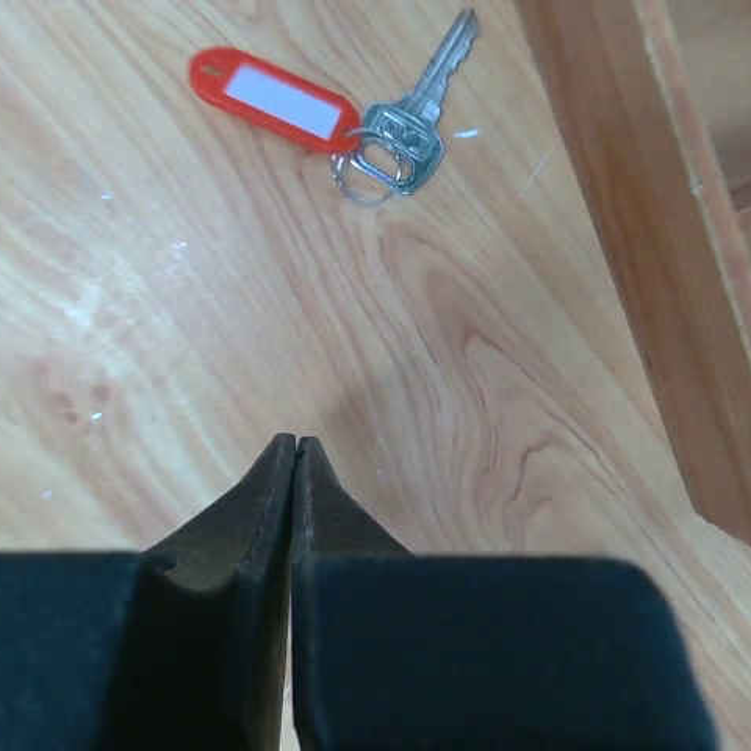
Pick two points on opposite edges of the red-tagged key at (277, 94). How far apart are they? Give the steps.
Real size ≈ 1.6 cm
Edges: (263, 126), (288, 72)
Size in the image = √((288 − 263)² + (126 − 72)²) = 60 px
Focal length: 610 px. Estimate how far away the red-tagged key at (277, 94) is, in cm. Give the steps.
Distance from the camera = focal length × real size ÷ size in the image = 610 × 1.6 ÷ 60 = 16.3 cm
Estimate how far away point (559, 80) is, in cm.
16.2
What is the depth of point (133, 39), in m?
0.166
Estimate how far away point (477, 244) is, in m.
0.177
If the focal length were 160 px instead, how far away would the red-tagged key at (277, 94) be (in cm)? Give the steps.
Distance from the camera = focal length × real size ÷ size in the image = 160 × 1.6 ÷ 60 = 4.3 cm
